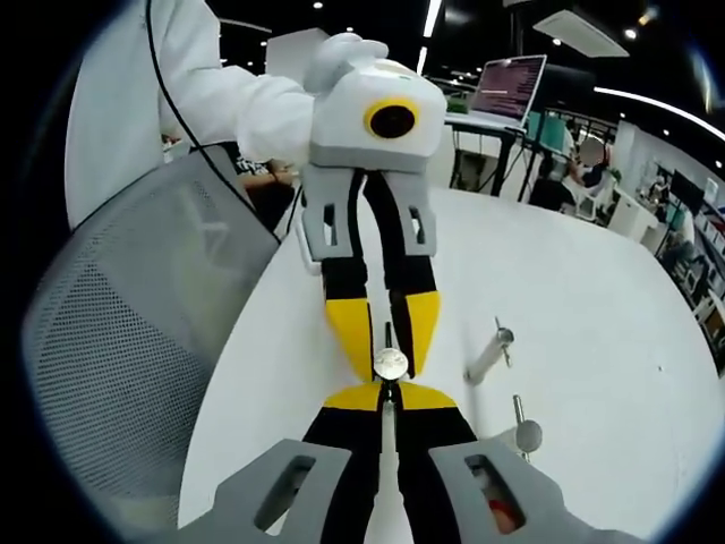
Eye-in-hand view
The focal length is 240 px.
From the viewpoint of this photo, the spot at pixel [578, 281] is 291 mm away.
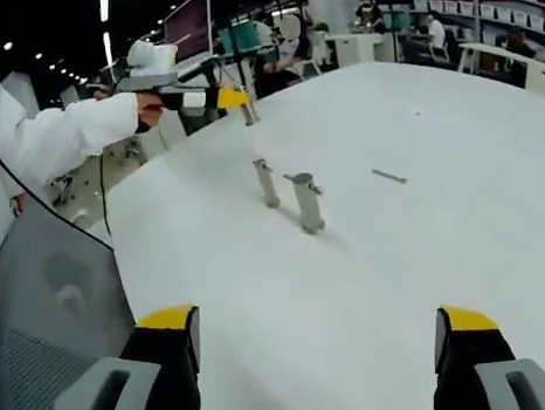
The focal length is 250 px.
From the viewpoint of this photo, the spot at pixel [359, 341] is 161 mm away.
